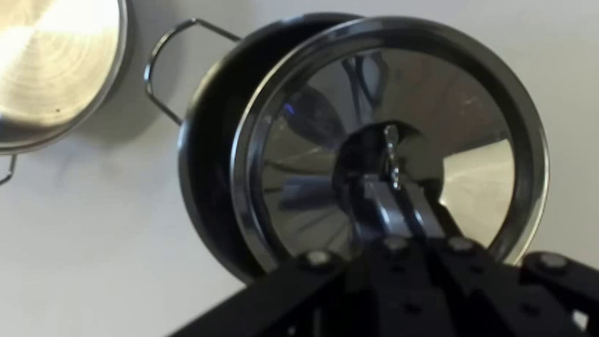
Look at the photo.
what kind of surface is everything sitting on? a plain white surface
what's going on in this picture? a black gripper is at the handle of a silver lid that sits off-center over a metal pot, with another round metal piece of cookware at the top left.
Quick check: how far is the spot at pixel column 216, row 207 from the lid located at column 415, row 97 in centimeters? 7.7 cm
For this image, is the spot at pixel column 357, row 154 less than 28 cm away from the camera? Yes
Not the pixel distance, the real one: how far is the spot at pixel column 156, row 111 from the point located at column 212, row 168 in centimeters? Straight line: 6.7 cm.
Find the depth of the point located at column 212, row 168. In centimeters, please. Its depth is about 18.7 cm.
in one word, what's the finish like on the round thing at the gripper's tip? shiny
